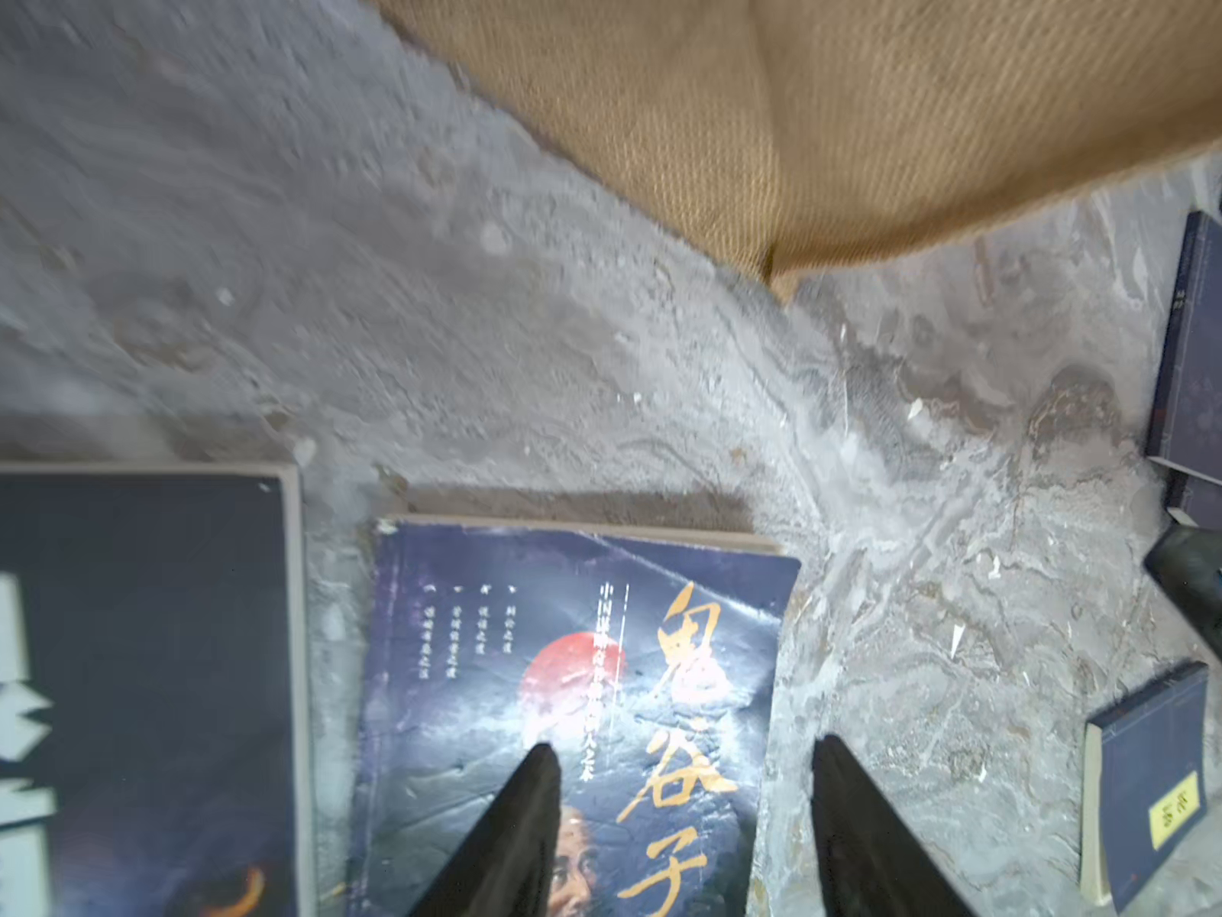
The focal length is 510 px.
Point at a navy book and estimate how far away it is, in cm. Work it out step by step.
Position in the image: (595, 641)
Opposite edges: (362, 715), (766, 738)
Size in the image = sqrt((766 - 362)^2 + (738 - 715)^2) = 405 px
Physical size ≈ 14.3 cm
Depth = focal length * physical size / size in the image = 510 * 14.3 / 405 = 18.0 cm
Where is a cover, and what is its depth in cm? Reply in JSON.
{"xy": [137, 727], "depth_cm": 12.8}
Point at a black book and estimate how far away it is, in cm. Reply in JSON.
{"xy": [1211, 437], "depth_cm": 39.7}
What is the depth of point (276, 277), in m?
0.147
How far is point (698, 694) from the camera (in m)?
0.196
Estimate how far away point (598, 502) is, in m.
0.195
